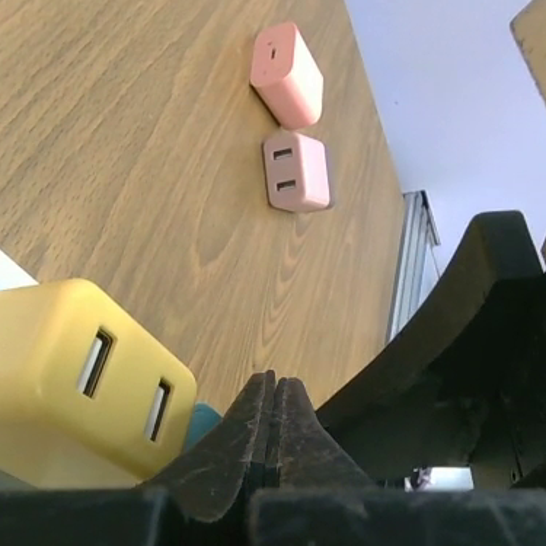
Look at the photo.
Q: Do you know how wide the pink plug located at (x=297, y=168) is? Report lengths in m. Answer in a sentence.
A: A gripper closing on the pink plug located at (x=297, y=168) needs an opening of about 0.038 m.
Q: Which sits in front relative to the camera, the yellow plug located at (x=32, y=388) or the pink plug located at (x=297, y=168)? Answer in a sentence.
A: For the yellow plug located at (x=32, y=388) versus the pink plug located at (x=297, y=168), closer to the camera is the yellow plug.
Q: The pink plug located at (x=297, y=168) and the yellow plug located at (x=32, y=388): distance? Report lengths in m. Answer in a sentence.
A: Between the pink plug located at (x=297, y=168) and the yellow plug located at (x=32, y=388), the distance is 0.259 m.
